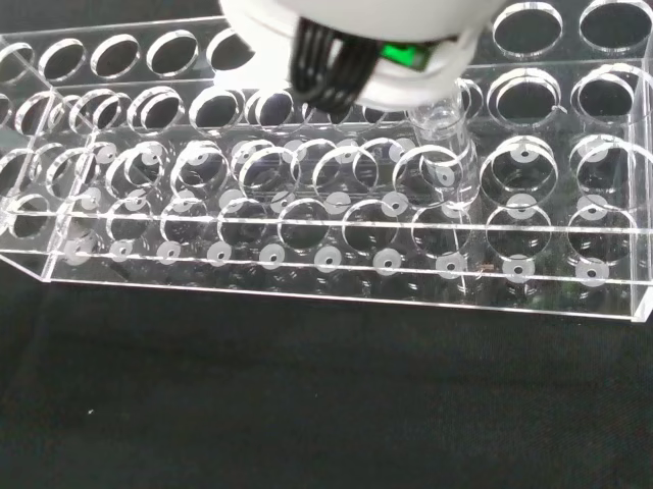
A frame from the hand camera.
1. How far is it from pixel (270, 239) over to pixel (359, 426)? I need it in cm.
8.4cm
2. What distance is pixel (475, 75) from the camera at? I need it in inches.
8.5in
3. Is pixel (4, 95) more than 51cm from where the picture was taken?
no
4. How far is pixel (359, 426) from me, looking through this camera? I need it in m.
0.217m
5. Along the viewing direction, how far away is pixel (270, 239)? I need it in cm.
25.6cm
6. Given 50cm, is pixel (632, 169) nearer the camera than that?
yes
